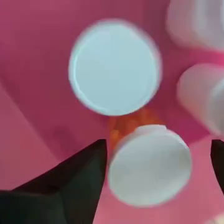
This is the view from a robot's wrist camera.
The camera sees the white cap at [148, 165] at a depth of 0.100 m.
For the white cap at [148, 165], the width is 0.044 m.
